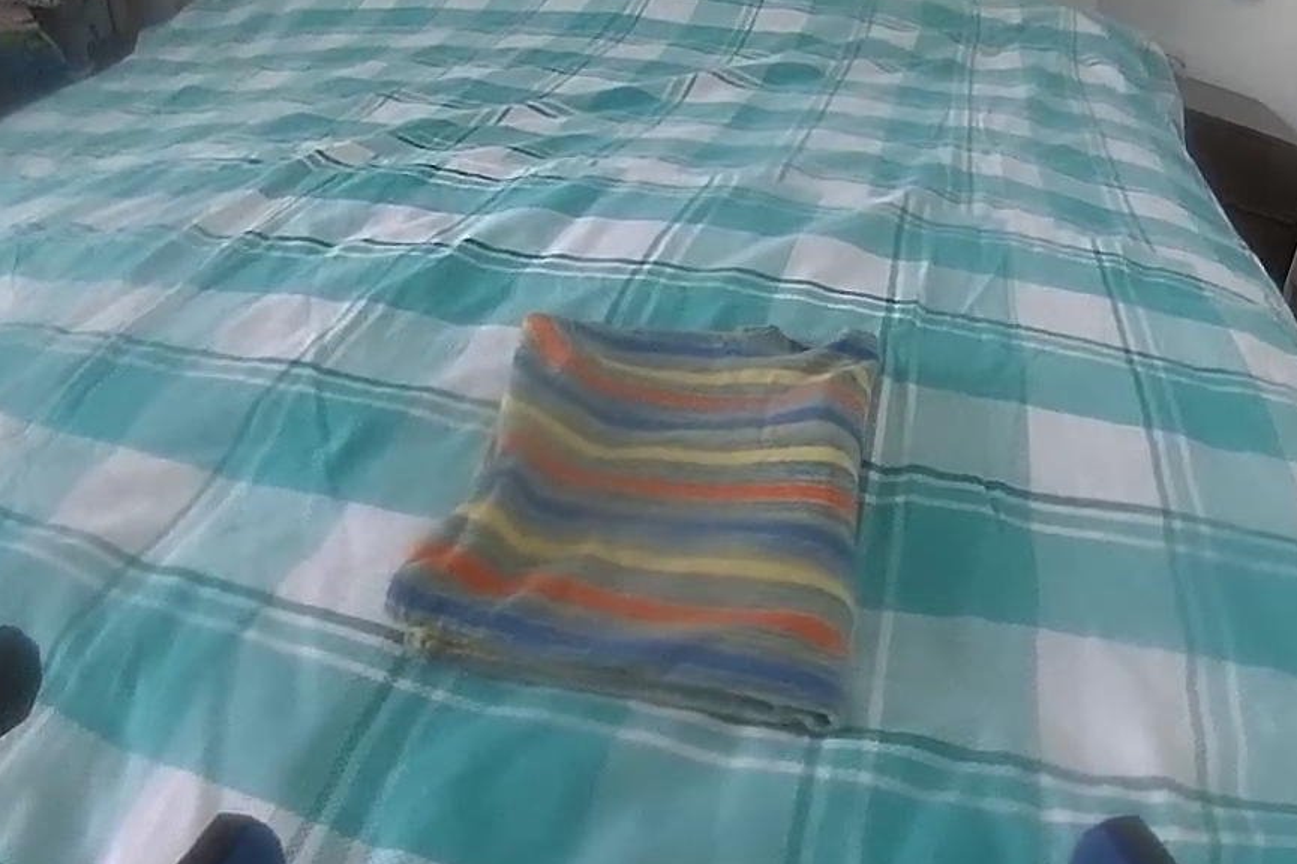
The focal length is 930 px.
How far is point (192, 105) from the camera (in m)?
1.07
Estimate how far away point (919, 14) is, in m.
1.26
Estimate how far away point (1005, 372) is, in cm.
54.2
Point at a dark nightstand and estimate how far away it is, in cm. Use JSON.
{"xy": [1255, 165], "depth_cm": 130.6}
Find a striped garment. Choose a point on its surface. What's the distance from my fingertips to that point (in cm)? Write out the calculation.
Where the fingertips would meet: pixel (679, 814), depth ≈ 12.9 cm
Striped garment: pixel (655, 531), depth ≈ 41.1 cm
Ahead = object depth − fingertip depth = 41.1 − 12.9 = 28.2 cm
Right of the fingertips ≈ -0.8 cm
Down from the fingertips ≈ -4.9 cm
Total distance = √(ahead² + right² + down²) = √(28.2² + (-0.8)² + (-4.9)²) = 28.6 cm
